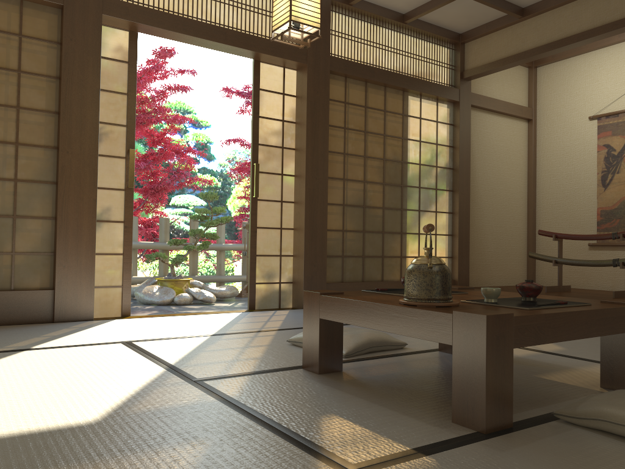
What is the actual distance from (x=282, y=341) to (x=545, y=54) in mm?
4043

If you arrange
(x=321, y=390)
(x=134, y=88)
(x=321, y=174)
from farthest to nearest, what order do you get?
1. (x=321, y=174)
2. (x=134, y=88)
3. (x=321, y=390)

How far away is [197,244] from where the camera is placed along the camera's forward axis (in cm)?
716

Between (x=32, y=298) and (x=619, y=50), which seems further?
(x=619, y=50)

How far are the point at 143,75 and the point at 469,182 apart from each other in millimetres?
4022

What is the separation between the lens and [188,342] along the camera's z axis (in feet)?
10.0

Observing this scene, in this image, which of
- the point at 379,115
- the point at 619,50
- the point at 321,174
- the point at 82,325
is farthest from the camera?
the point at 619,50

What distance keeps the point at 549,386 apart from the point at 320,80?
142 inches

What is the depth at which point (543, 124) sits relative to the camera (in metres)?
6.79

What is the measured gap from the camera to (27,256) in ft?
12.3

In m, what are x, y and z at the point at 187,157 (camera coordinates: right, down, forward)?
(-1.87, -1.14, 8.07)

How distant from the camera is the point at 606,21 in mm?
4799

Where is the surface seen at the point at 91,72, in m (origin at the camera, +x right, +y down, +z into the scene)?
(-1.59, -1.17, 3.90)

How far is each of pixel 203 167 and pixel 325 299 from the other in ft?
30.1

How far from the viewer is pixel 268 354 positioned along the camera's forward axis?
2.74 m

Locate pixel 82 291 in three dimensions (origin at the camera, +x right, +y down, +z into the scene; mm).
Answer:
(-1632, 405, 3843)

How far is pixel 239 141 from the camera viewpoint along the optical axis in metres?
8.90

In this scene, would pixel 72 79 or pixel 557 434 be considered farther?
pixel 72 79

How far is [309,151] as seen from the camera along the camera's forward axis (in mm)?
4939

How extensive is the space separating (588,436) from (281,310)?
3.28m

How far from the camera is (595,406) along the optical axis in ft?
5.42

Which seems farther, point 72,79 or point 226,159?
point 226,159

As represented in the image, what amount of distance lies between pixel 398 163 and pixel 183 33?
2.52 m
